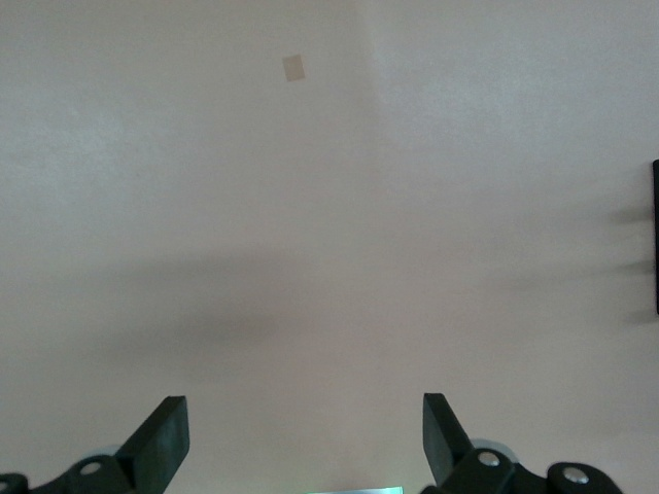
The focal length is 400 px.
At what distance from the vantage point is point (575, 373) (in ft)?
1.930

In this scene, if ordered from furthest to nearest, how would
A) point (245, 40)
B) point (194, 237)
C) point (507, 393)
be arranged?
1. point (507, 393)
2. point (194, 237)
3. point (245, 40)

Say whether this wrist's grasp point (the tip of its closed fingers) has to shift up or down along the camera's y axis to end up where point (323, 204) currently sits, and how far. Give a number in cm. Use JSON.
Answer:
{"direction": "up", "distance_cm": 12.6}

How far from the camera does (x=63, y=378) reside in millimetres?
591

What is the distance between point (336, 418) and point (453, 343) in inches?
8.26

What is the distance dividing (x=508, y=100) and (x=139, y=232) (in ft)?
1.718

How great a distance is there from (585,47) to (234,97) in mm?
452

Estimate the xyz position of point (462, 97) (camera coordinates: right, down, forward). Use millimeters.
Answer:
(168, -200, 514)

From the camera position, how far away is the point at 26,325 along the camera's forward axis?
22.65 inches

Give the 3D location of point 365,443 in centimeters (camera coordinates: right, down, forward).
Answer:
(5.0, 29.5, 61.1)

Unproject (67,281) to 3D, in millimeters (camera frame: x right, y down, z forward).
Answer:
(-377, 43, 563)

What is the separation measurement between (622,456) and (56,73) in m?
0.979

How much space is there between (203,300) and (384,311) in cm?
25.9

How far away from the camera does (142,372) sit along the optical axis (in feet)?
1.933

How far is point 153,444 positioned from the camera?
0.399 feet

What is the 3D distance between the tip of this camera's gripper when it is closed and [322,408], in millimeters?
470

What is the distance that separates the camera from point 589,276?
559 mm

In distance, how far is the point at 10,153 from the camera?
528 mm

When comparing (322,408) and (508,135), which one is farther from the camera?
(322,408)

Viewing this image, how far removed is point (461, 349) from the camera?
0.582 metres

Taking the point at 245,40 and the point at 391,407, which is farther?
the point at 391,407

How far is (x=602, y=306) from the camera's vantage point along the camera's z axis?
56.8 centimetres

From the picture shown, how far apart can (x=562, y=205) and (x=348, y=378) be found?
1.269ft

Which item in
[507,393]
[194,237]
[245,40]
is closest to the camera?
[245,40]

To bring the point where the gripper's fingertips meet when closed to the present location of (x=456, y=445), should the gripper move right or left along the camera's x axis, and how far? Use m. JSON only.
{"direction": "right", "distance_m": 0.046}

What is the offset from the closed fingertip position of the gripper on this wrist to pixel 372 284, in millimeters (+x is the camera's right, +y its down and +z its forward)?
(66, -16, 399)

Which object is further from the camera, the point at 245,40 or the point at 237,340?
the point at 237,340
